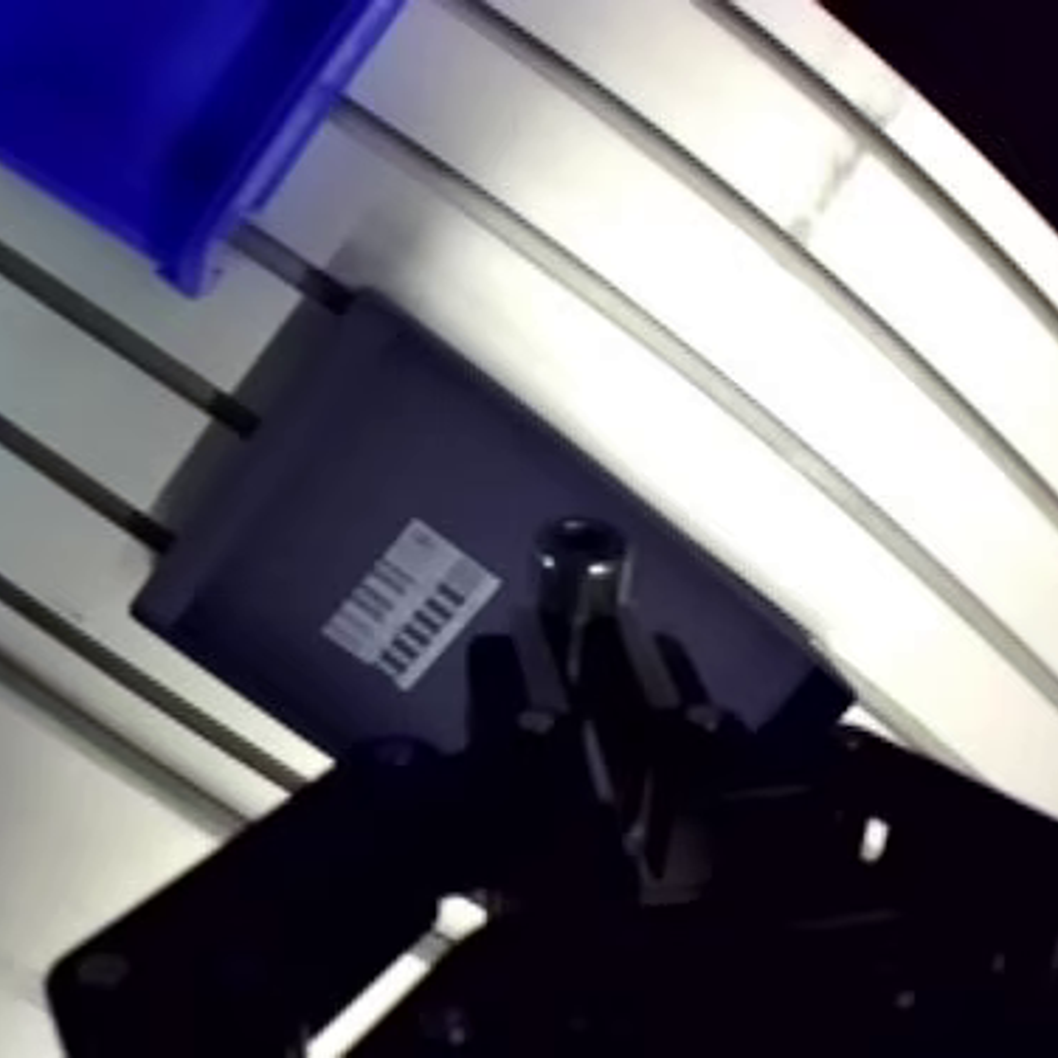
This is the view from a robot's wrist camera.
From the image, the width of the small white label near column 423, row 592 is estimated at 4.9 cm.
